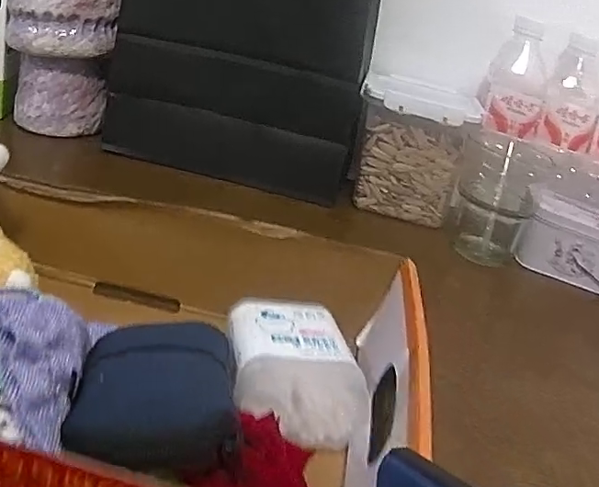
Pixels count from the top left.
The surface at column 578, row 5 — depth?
roughly 26.2 inches
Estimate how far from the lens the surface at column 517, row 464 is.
roughly 14.6 inches
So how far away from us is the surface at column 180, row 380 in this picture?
roughly 10.9 inches
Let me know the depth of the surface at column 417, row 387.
roughly 11.5 inches
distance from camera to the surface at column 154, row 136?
roughly 27.2 inches
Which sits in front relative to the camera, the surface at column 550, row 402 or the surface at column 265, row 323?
the surface at column 265, row 323
